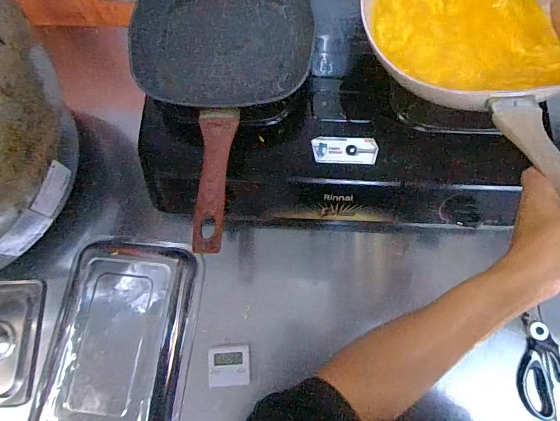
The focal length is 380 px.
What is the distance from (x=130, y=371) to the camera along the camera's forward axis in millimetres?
509

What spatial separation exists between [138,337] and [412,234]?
17.72 inches

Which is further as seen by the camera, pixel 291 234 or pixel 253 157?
pixel 291 234

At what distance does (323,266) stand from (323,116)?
240 millimetres

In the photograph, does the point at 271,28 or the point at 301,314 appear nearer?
the point at 271,28

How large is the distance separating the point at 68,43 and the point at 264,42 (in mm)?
469

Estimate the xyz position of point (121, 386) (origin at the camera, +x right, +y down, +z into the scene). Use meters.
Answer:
(-0.204, 0.225, 0.502)

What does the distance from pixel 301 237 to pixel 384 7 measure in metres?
0.35

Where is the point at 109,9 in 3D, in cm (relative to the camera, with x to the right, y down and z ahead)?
(-36.3, -43.1, 80.8)

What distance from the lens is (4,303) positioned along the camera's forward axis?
551 millimetres

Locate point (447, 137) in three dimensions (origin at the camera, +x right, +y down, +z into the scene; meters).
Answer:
(0.233, -0.103, 0.523)

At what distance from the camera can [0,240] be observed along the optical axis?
470 millimetres

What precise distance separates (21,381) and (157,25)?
51.9cm

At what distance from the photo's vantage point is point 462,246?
2.062 feet

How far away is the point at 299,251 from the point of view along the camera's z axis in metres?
0.62

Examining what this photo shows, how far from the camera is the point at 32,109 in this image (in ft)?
1.40

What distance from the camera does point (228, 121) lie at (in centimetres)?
47.0

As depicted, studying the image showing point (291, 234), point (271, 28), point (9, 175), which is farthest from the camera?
point (291, 234)

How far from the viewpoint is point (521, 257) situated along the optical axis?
319 millimetres

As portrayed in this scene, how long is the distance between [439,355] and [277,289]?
30.5 centimetres

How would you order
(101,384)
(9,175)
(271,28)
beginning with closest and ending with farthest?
(9,175) → (101,384) → (271,28)

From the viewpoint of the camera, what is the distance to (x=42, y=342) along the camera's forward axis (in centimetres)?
54.5

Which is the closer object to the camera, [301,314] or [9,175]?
[9,175]
